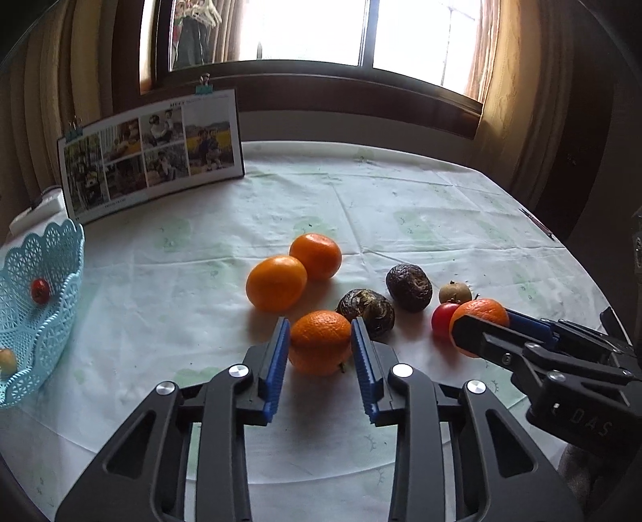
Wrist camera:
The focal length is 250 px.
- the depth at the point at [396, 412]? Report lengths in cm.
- 6.4 cm
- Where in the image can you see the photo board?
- [152, 157]
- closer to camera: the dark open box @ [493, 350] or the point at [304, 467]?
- I don't see the dark open box anywhere in the frame.
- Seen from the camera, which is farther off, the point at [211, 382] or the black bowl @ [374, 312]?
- I can't answer that: there isn't a black bowl in the photo.
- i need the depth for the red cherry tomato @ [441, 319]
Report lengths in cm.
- 15.7 cm
